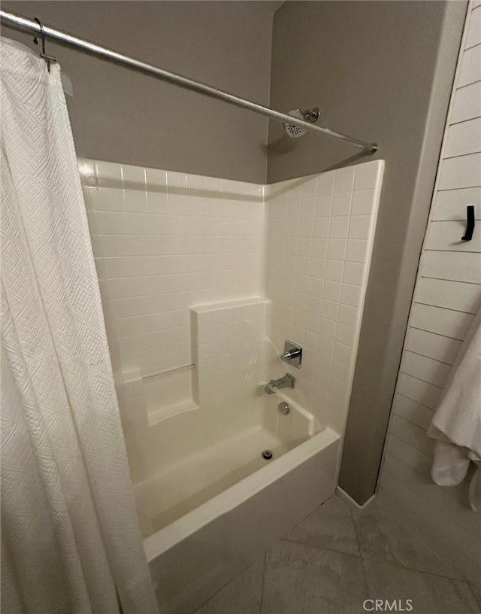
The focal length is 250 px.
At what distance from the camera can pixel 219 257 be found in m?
1.41

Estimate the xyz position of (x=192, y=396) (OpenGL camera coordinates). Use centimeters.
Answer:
(-29, -54, -152)

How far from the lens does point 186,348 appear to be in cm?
143

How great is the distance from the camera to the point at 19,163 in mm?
451

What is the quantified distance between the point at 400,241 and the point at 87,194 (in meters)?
1.24

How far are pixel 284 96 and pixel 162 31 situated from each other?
0.62 m

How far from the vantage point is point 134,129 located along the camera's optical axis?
1088 mm

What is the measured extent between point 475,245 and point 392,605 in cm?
138

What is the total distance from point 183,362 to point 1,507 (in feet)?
3.12

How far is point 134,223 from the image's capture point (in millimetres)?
1152

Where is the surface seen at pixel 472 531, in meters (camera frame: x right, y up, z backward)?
(0.93, -0.90, -1.01)

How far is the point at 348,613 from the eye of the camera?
0.95 meters

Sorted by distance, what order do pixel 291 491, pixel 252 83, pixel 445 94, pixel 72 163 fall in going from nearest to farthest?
pixel 72 163 < pixel 445 94 < pixel 291 491 < pixel 252 83

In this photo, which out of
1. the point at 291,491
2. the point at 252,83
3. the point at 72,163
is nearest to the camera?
the point at 72,163

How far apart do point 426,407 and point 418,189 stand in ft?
2.83

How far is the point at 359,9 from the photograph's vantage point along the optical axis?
959mm

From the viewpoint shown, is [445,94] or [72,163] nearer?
[72,163]

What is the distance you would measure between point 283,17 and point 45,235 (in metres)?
1.64

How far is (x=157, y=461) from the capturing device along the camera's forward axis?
1.40 meters

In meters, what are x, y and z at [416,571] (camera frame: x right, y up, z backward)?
(0.75, -1.12, -1.07)

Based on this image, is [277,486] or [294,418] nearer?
[277,486]

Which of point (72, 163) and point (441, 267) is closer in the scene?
point (72, 163)

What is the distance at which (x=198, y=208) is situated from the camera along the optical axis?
1.29 m
